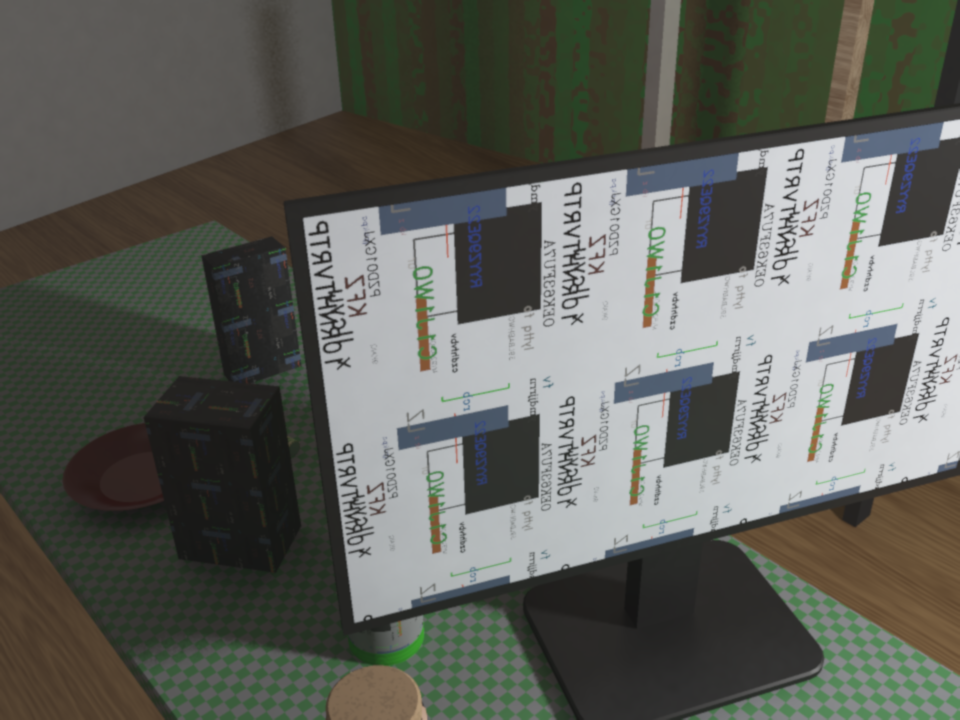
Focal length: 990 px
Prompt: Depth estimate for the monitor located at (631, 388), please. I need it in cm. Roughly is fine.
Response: 70 cm.

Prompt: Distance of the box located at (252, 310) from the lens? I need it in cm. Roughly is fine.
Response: 117 cm.

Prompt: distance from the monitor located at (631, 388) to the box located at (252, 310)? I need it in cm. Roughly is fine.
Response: 61 cm.

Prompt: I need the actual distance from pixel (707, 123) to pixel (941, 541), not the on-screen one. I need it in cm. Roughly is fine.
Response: 192 cm.

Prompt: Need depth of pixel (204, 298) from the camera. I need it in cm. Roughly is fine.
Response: 141 cm.

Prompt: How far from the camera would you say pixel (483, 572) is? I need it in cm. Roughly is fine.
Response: 75 cm.

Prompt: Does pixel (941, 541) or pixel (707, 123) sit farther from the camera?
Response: Pixel (707, 123).

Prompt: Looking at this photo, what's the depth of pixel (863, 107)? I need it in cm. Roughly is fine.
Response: 325 cm.

